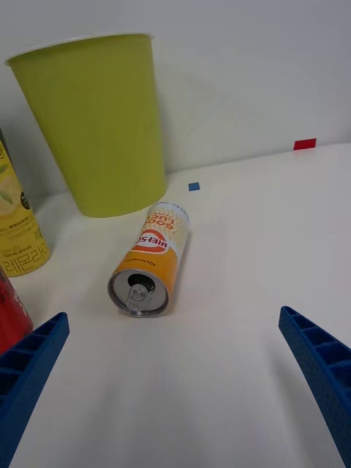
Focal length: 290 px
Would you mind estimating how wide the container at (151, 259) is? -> I'd estimate 4.6 cm.
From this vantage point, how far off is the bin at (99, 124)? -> 37.5 cm or so.
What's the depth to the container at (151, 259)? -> Approximately 23.1 cm.
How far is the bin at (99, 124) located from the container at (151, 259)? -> I get 23.3 cm.
